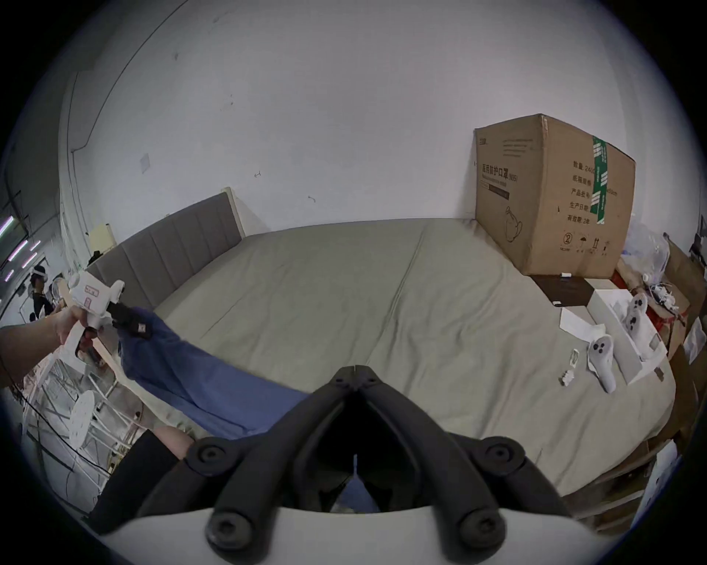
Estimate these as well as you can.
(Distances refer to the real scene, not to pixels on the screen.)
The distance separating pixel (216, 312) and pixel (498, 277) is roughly 90 centimeters.
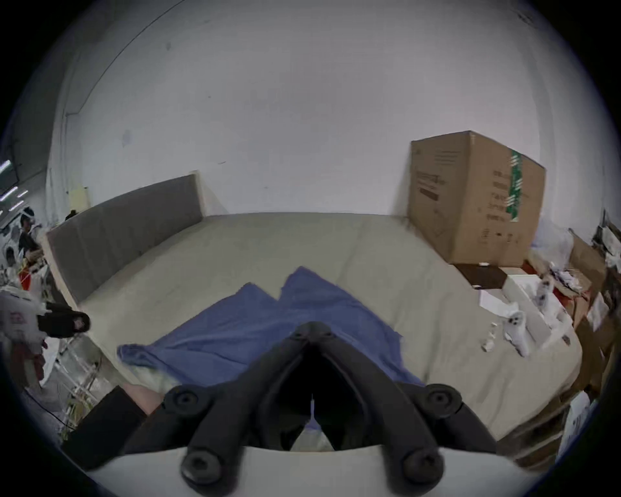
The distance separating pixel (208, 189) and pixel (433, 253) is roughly 151 centimeters.
